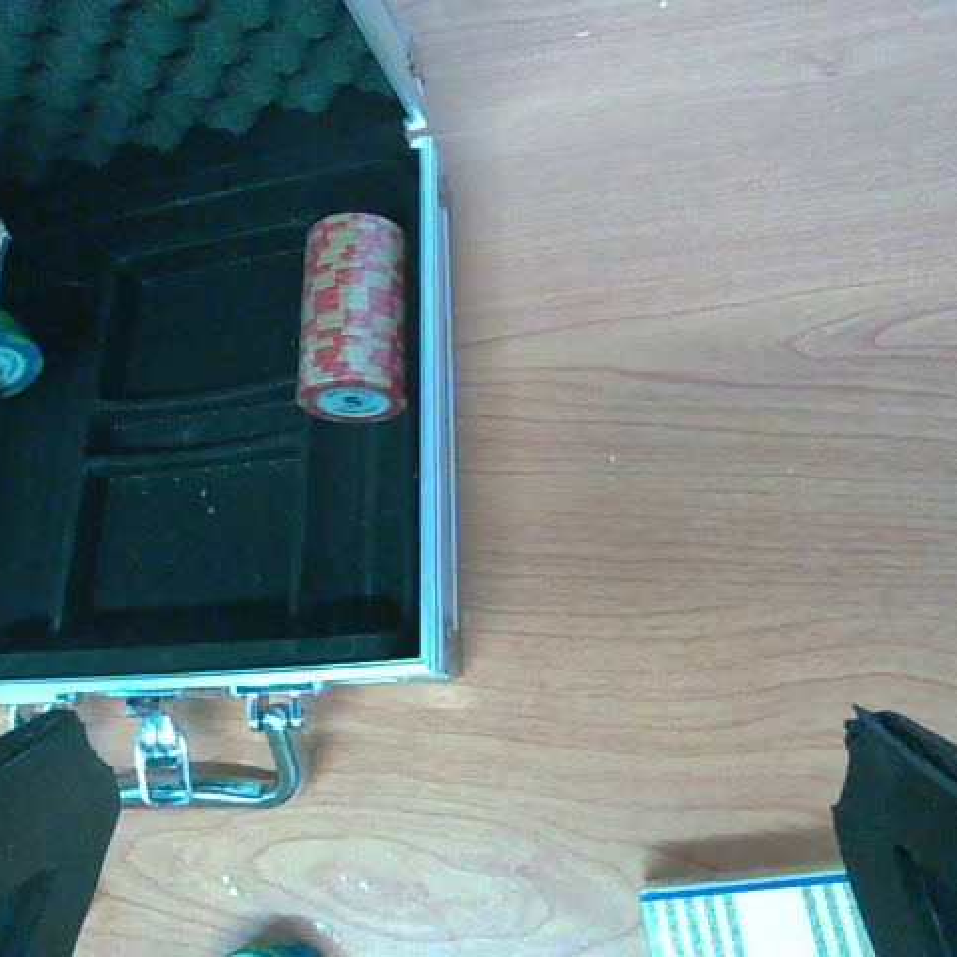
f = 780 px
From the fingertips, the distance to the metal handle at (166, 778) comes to 21.2 cm.
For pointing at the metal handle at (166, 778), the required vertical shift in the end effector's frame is down.
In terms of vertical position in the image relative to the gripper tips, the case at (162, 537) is further up.
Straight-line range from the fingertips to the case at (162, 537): 24.5 cm.
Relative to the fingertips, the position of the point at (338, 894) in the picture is lower.
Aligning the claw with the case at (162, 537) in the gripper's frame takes 12.3 cm to the left and 8.3 cm down.
